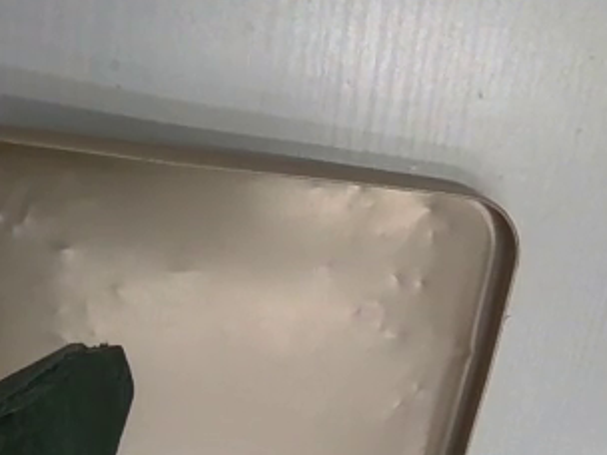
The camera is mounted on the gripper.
### distance camera the point at [116, 400]
Measure in inches. Format: JSON
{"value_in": 5.9}

### Quick one: depth of the point at [104, 268] (inches)? Format: JSON
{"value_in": 10.4}

### is the point at [328, 144] closer than 20 inches to the camera
Format: JSON
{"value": true}

